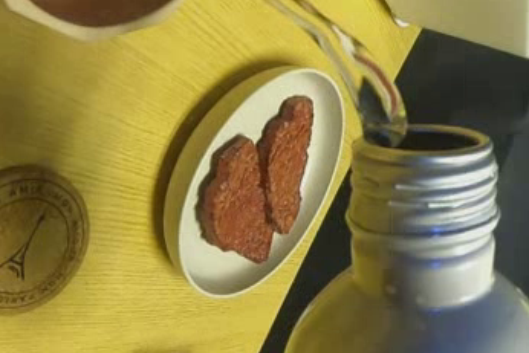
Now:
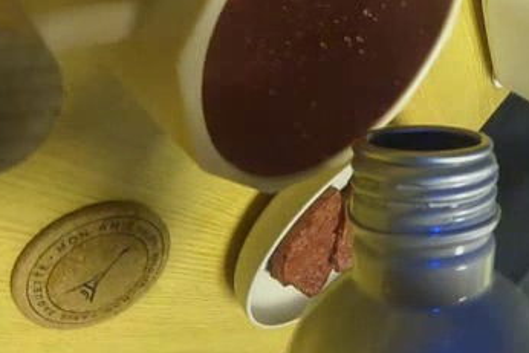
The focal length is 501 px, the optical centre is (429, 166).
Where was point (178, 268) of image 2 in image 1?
[107, 240]
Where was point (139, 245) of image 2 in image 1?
[55, 211]
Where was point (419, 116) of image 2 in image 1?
[320, 61]
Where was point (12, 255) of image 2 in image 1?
out of view
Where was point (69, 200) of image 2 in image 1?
out of view
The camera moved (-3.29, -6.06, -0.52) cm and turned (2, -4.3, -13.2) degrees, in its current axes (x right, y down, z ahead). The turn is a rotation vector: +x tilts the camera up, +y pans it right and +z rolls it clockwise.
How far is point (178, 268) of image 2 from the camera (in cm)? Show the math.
Match in image 1: (107, 240)
Lens distortion: too large to triangulate
Depth by eye ≈ 29.9 cm
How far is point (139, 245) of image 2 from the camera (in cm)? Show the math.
Match in image 1: (55, 211)
Lens distortion: too large to triangulate
Depth by eye ≈ 25.2 cm
